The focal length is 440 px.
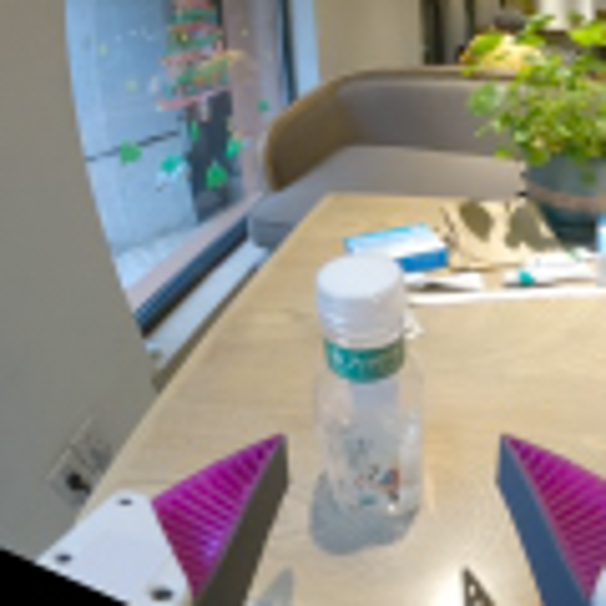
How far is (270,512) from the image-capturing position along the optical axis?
130mm

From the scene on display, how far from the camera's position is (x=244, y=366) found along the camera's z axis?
40.5 centimetres

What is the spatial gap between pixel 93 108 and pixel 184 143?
0.38 metres

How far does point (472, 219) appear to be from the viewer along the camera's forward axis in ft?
1.65

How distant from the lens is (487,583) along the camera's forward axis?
0.656ft

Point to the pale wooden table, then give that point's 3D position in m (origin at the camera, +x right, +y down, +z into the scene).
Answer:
[588,371], at (0.239, 0.063, 0.318)

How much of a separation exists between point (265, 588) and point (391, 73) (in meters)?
1.58

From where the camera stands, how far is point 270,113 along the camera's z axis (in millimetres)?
1646

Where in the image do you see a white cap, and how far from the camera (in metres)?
[361, 290], 0.187 metres

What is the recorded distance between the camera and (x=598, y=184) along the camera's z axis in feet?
1.47

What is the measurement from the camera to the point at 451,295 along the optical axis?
441 mm

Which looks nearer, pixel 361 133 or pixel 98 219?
pixel 98 219

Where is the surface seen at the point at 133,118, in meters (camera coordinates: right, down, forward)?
(-0.470, -0.468, 1.036)

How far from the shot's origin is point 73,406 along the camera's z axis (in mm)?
779

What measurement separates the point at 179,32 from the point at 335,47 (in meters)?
0.95

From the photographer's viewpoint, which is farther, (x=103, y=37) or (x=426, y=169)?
(x=426, y=169)

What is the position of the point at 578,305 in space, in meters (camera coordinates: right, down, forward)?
(0.280, 0.006, 0.391)

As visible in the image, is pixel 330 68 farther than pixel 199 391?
Yes

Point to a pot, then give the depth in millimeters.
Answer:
(573, 184), 462 millimeters

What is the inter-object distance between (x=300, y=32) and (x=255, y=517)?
1.89m
